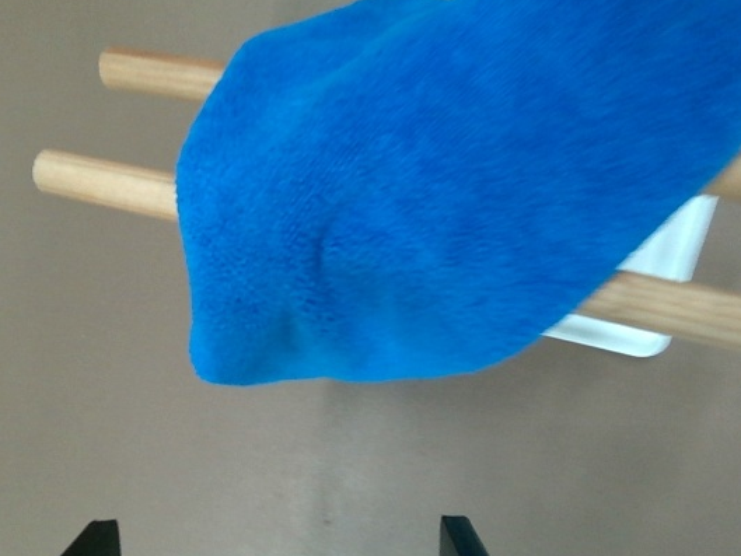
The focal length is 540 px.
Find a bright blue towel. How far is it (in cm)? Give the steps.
Pixel: (453, 191)
Endpoints: (178, 187), (716, 175)
Span in the image = √((716 − 178)² + (187 − 175)²) = 538 px
Physical span ≈ 14.4 cm
Distance from the camera = focal length × physical span / span in the image = 540 × 14.4 / 538 = 14.5 cm
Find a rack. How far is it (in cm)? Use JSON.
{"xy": [94, 179], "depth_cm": 17.3}
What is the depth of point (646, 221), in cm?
13.7
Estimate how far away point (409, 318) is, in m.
0.146
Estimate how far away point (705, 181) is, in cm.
13.9
